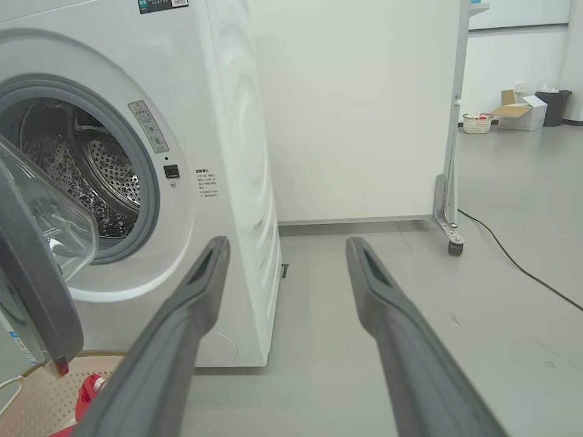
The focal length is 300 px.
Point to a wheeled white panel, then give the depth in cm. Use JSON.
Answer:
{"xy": [449, 182], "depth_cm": 113.4}

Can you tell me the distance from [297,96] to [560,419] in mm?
1060

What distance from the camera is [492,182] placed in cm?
163.5

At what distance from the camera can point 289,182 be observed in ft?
3.83

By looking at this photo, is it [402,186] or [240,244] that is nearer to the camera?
[240,244]

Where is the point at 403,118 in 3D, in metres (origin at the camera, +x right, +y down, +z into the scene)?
(0.381, -0.342, 1.067)

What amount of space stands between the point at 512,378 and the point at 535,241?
65.6 centimetres

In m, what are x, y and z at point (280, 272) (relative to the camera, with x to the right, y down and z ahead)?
(-0.039, 0.183, 0.993)

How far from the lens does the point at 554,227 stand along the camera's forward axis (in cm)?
111.3

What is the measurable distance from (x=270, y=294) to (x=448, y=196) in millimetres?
792

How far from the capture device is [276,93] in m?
1.06

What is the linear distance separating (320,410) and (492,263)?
2.426 feet

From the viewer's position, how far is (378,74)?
1.02m

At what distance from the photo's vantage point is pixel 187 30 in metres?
0.40

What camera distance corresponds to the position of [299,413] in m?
0.55

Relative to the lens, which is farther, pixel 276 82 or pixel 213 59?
pixel 276 82

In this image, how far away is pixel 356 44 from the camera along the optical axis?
3.280ft

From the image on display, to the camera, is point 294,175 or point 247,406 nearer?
point 247,406
